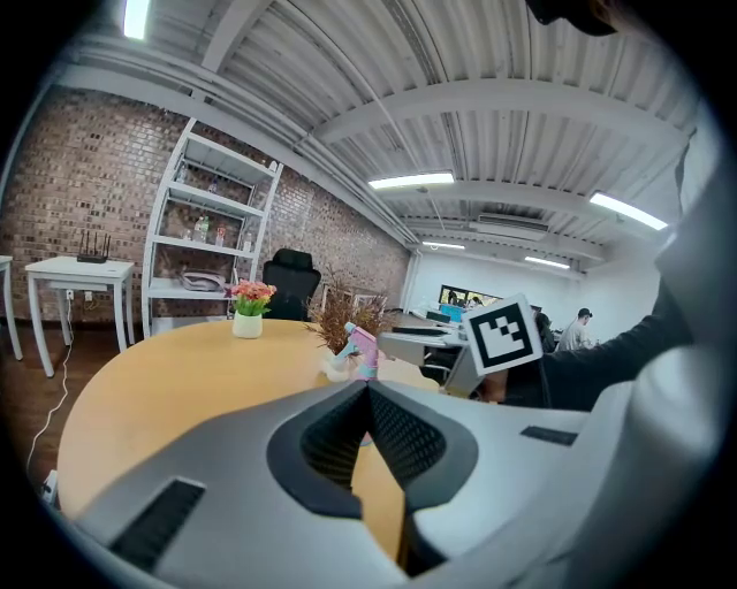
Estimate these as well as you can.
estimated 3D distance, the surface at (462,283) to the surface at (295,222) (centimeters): 467
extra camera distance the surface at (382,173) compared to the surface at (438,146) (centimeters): 96
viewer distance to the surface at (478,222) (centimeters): 337
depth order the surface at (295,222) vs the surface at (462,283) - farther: surface at (462,283)
